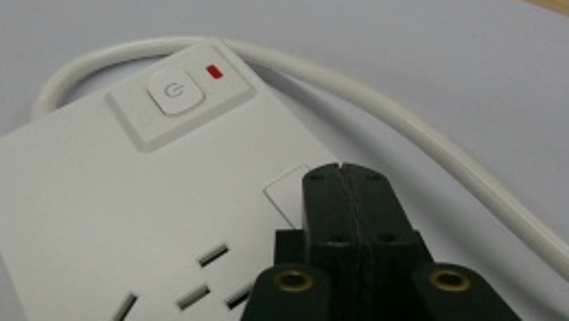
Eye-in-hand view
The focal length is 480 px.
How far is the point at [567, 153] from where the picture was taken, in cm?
~15.9 cm.

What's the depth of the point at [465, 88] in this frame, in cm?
~17.9 cm.

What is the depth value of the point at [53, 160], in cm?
~13.6 cm.

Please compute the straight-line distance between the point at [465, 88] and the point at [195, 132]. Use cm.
~10.4 cm.

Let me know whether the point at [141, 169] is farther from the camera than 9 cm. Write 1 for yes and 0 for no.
1

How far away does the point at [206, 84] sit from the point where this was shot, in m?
~0.147 m.

